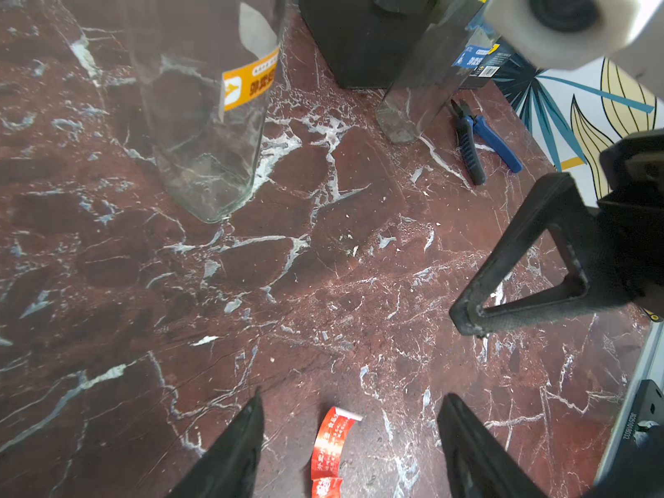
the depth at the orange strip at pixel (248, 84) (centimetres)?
approximately 14.1 cm
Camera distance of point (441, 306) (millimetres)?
approximately 285 mm
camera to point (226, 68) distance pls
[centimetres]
approximately 12.9 cm
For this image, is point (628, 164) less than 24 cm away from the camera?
yes
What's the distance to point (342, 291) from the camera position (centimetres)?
approximately 25.2 cm
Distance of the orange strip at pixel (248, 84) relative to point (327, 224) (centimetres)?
approximately 14.8 cm
